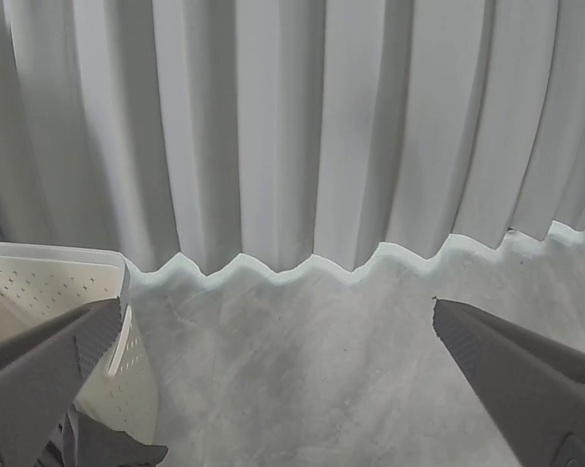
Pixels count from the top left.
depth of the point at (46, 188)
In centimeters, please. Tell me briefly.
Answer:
Along the camera's viewing axis, the point at (46, 188) is 76.2 centimeters out.
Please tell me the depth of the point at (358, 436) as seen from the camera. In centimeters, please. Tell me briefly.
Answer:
From the viewpoint of this photo, the point at (358, 436) is 63.0 centimeters away.
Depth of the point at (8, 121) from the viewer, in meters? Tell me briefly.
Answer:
The point at (8, 121) sits 0.692 meters from the camera.
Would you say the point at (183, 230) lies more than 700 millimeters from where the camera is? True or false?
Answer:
true
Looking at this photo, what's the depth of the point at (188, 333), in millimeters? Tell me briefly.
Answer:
From the viewpoint of this photo, the point at (188, 333) is 817 millimeters away.
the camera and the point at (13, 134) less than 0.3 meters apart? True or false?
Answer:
false
